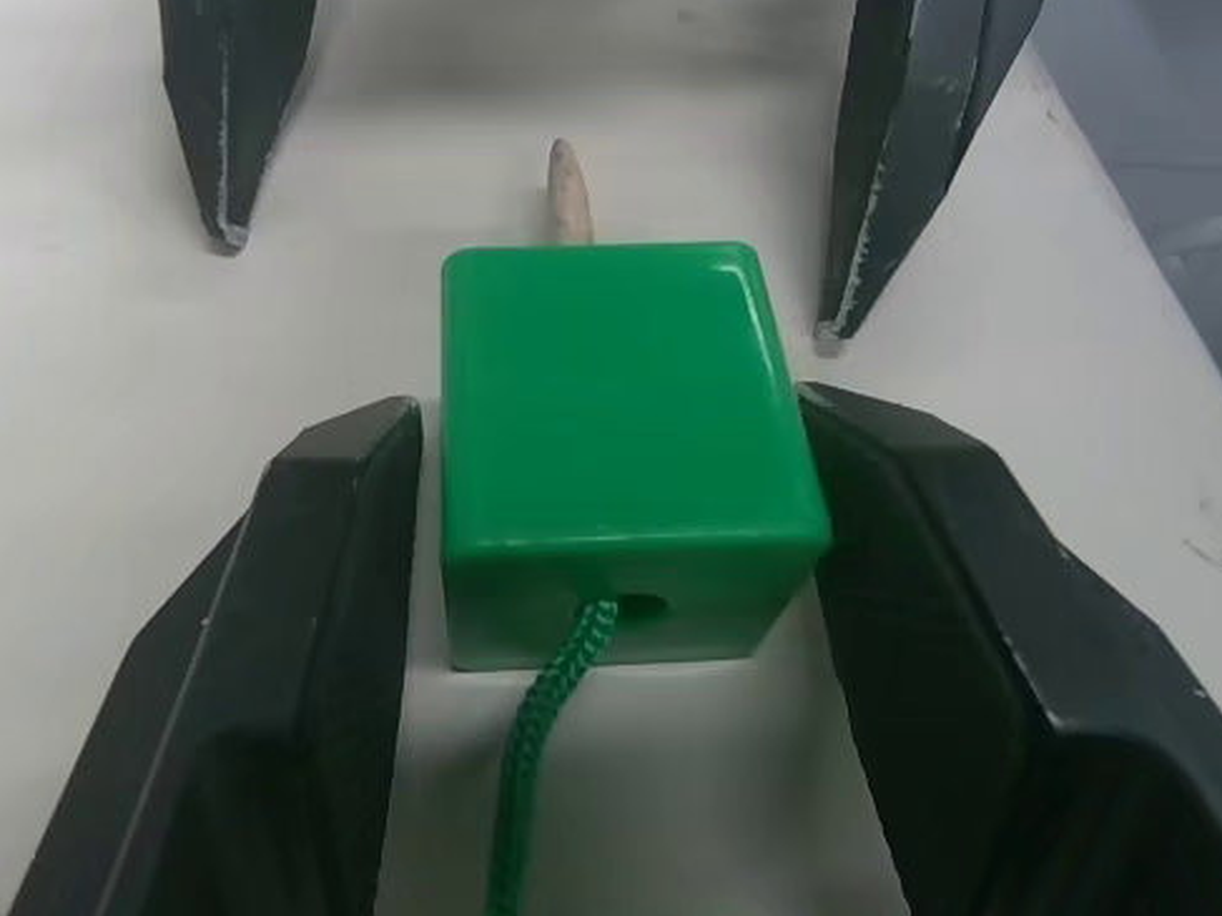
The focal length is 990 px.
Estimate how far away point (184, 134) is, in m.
0.113
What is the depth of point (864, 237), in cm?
10.7
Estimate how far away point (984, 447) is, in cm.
7.6
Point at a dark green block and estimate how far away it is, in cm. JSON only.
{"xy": [623, 435], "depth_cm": 8.0}
